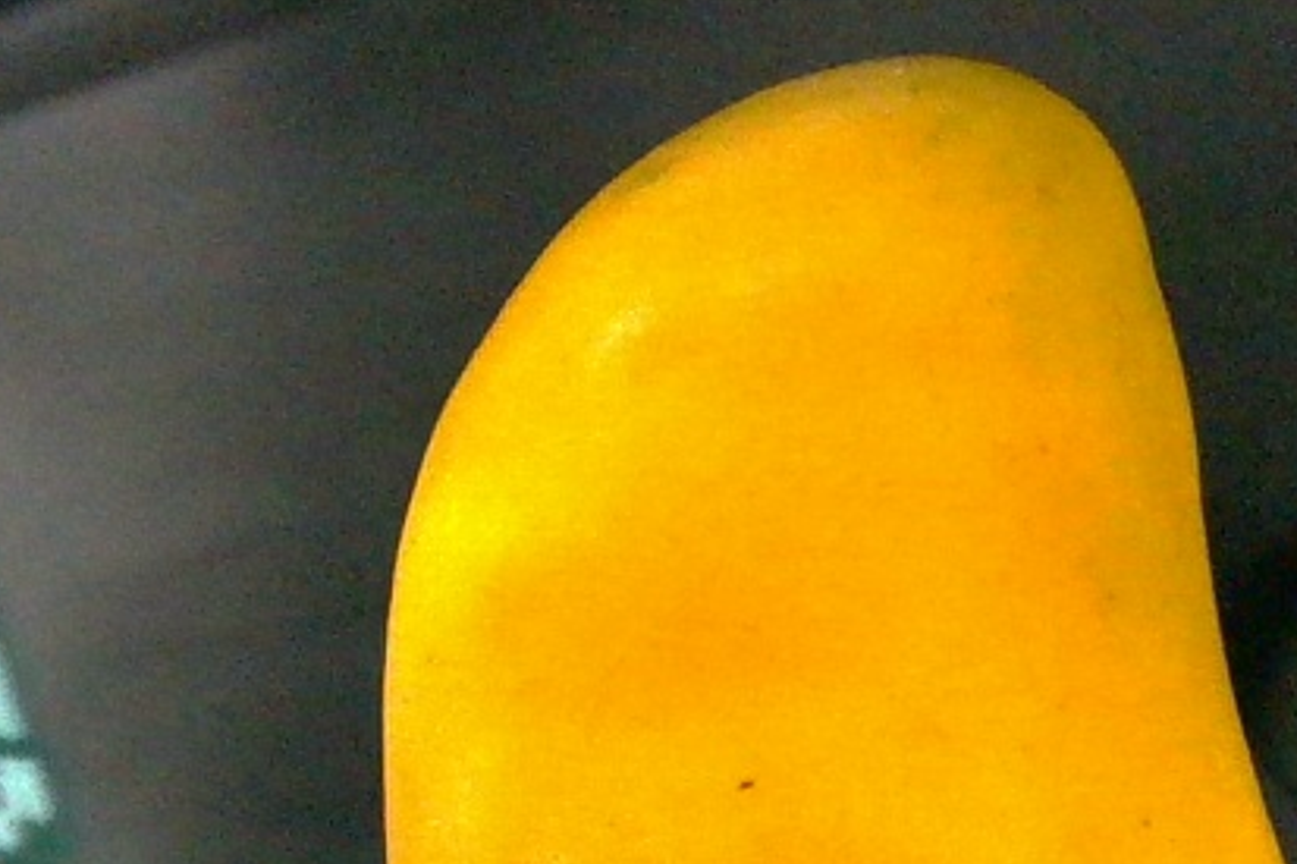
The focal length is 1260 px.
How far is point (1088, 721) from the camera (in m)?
0.068
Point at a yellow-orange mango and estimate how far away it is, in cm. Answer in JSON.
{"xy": [833, 746], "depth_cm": 6.7}
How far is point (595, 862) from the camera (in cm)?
6.9
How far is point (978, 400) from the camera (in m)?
0.068
